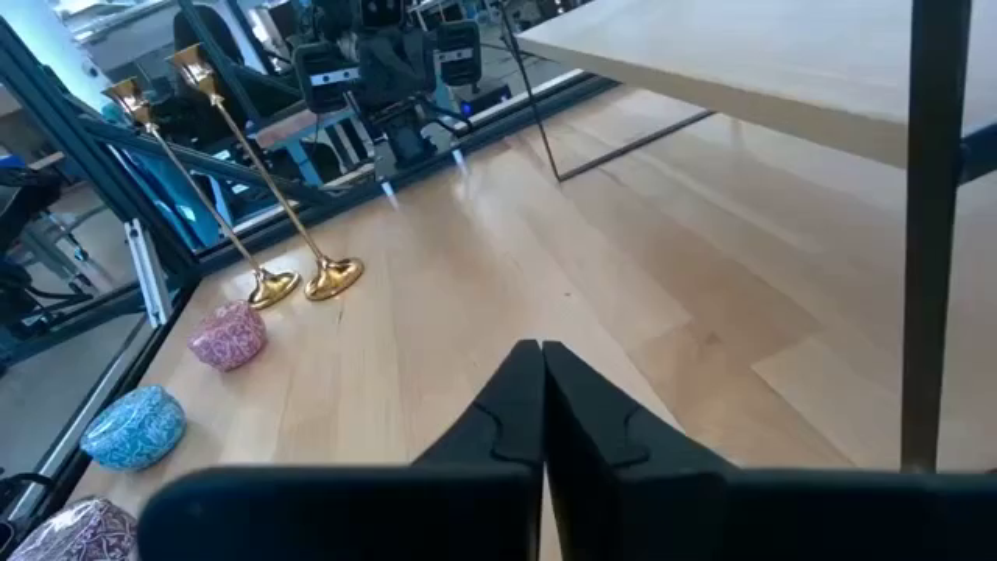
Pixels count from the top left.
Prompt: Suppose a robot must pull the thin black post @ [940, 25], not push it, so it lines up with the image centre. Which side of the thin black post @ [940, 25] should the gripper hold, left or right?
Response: Left.

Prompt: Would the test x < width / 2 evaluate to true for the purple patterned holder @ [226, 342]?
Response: Yes.

